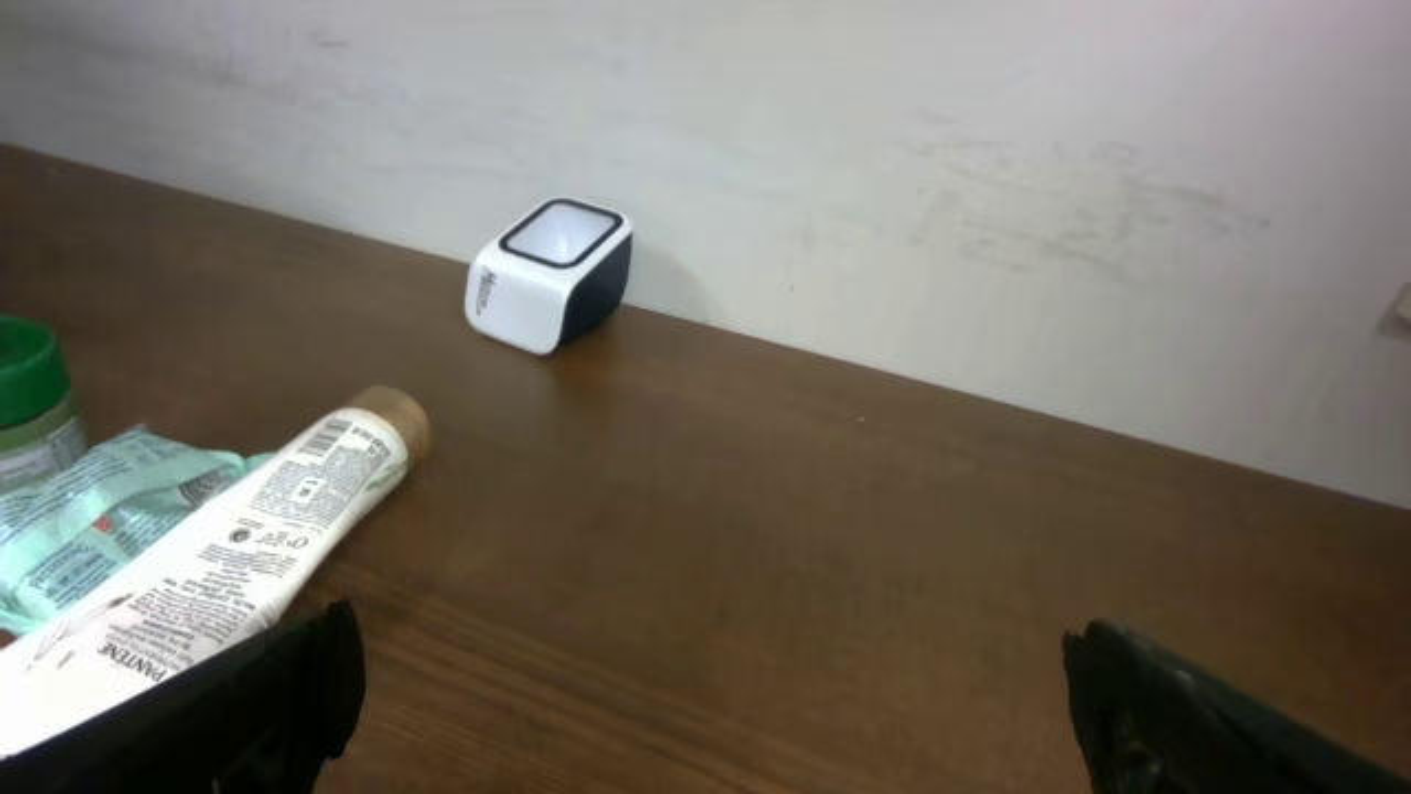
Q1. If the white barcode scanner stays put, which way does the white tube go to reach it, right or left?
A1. Right

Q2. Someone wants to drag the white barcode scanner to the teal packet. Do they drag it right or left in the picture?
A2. Left

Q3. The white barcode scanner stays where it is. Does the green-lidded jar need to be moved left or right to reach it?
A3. Right

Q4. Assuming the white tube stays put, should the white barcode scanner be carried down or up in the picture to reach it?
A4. Down

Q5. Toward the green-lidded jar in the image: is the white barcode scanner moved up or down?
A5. Down

